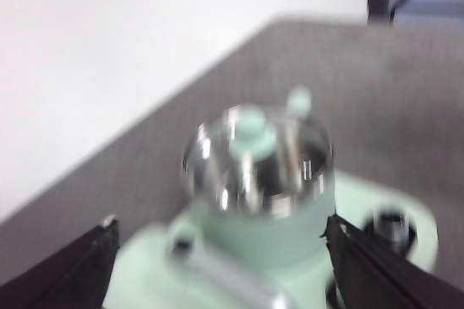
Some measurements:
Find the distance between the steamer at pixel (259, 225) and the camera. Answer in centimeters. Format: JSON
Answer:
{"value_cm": 34.8}
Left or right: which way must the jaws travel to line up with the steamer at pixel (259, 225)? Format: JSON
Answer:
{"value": "right"}
